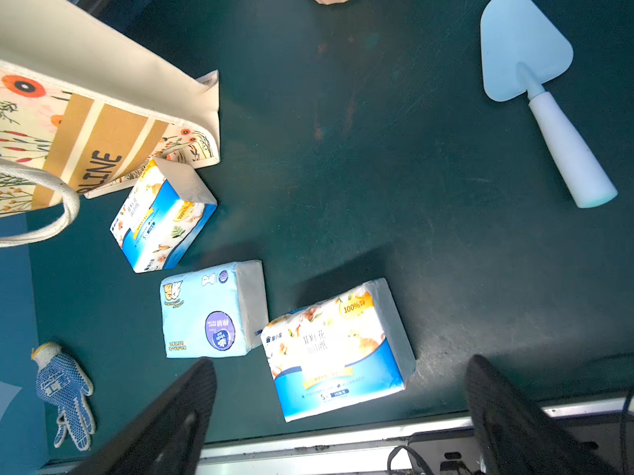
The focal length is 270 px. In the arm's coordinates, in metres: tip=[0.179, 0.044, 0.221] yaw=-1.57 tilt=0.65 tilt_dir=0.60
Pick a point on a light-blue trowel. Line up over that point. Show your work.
Light-blue trowel: at (530, 70)
Spot straight below the gripper: (413, 287)
Offset right in the image ~ 0.111 m
Offset up in the image ~ 0.199 m
Image right, in the arm's axes = (cos(yaw), sin(yaw)) = (cos(-1.57), sin(-1.57)) = (0.001, -1.000)
Image up, in the arm's axes = (-sin(yaw), cos(yaw)) = (1.000, 0.001)
Move = offset right * image right + offset up * image up = 0.111 * (0.001, -1.000) + 0.199 * (1.000, 0.001) = (0.199, -0.111) m
Goal = tip + move = (0.179, 0.044) + (0.199, -0.111) = (0.378, -0.067) m
Distance to move = sqrt(0.199**2 + (-0.111)**2) = 0.228 m
Lined up before moving (within 0.02 m)? 0.228 >= 0.02, so no
